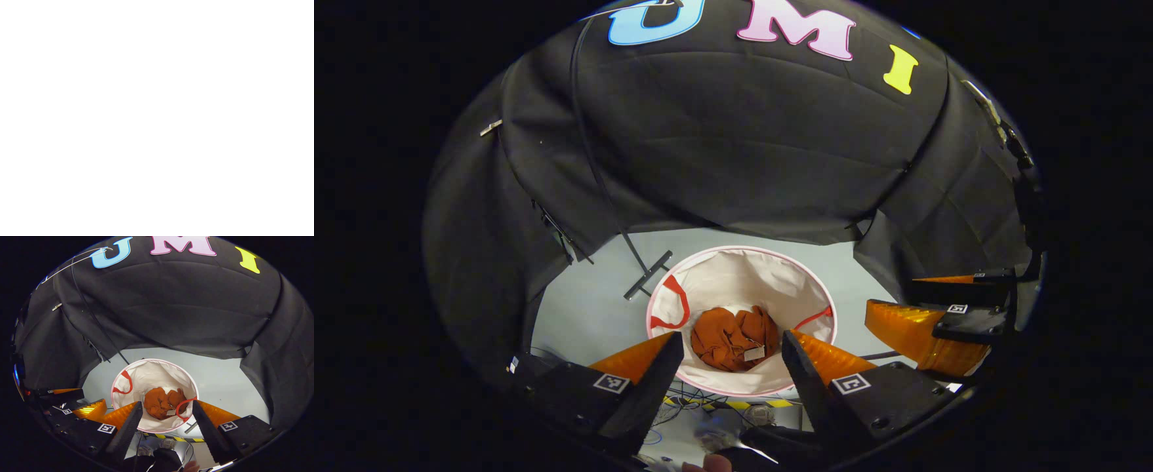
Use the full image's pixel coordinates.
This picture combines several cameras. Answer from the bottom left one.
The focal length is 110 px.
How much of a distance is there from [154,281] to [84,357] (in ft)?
3.986

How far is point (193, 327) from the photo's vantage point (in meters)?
0.724

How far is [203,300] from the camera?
0.499 metres

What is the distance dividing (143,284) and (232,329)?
72.9cm

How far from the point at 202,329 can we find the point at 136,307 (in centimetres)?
51.3

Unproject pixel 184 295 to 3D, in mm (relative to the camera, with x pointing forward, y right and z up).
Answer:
(504, 149, 382)

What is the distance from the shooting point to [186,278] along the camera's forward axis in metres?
0.398

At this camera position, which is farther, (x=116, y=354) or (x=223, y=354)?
(x=116, y=354)

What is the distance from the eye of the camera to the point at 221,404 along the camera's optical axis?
66.3 cm

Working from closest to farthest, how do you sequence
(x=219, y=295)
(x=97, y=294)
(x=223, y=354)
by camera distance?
1. (x=219, y=295)
2. (x=97, y=294)
3. (x=223, y=354)

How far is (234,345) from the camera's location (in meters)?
0.792

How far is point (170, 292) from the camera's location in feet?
1.642

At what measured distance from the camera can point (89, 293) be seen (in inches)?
20.83

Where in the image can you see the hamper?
[148, 373]

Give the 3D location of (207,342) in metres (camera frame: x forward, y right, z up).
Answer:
(0.846, 0.448, 0.123)

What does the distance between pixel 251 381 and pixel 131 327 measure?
1.287 meters

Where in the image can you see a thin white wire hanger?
[76,260]

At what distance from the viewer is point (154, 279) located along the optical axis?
43.6 centimetres

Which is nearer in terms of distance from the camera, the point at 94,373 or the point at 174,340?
the point at 174,340
